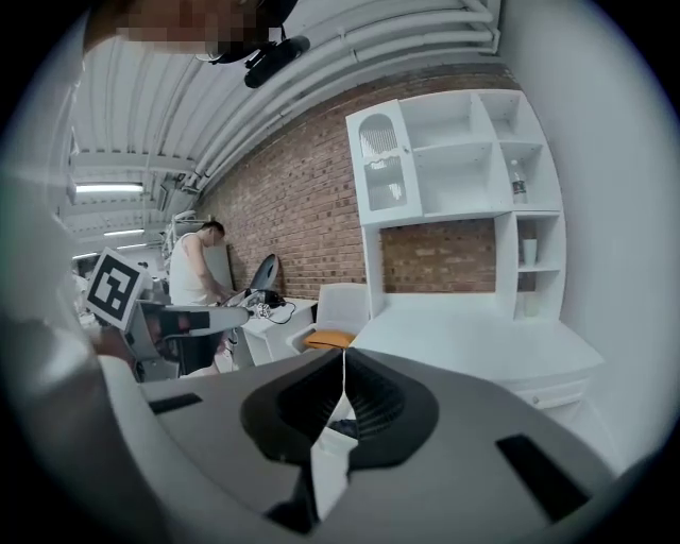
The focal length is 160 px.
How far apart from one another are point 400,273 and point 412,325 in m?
0.403

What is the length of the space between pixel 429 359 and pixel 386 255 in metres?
0.711

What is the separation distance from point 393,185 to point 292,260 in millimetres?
1090

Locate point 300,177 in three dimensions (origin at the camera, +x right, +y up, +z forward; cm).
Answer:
(-38.3, 80.8, 127.4)

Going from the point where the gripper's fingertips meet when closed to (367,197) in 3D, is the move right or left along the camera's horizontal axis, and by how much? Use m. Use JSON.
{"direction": "right", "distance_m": 0.120}

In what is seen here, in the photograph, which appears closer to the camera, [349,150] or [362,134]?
[362,134]

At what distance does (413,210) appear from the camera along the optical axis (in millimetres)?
652

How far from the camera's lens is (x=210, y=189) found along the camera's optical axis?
7.030ft

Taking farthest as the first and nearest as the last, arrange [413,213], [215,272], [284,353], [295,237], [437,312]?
[215,272] > [295,237] > [284,353] > [437,312] > [413,213]

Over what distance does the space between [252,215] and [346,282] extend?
1352 millimetres

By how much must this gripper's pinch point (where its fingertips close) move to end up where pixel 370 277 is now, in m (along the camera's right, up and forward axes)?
(0.143, 0.014, 0.718)

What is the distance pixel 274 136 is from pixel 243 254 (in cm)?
141.6

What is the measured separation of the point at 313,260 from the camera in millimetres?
1345

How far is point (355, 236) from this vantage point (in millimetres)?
1143

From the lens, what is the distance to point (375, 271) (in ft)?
2.978

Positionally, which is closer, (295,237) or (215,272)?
(295,237)

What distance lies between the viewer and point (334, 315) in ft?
3.989

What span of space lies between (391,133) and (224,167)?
226.7cm

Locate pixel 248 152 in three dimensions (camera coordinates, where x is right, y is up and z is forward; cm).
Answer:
(-118.9, 146.4, 156.6)

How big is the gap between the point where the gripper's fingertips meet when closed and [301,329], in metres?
1.172

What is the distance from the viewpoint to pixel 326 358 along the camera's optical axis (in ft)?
0.305

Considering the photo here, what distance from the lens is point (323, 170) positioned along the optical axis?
3.823 feet

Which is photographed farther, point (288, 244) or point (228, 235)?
point (228, 235)

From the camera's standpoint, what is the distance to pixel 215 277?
5.790 ft

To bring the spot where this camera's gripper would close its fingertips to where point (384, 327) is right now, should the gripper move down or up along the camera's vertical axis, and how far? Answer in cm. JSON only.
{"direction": "down", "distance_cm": 22.4}

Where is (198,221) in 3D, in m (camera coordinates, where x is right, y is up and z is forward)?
(-2.232, 0.748, 1.921)

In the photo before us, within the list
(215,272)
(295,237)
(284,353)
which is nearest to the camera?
(284,353)
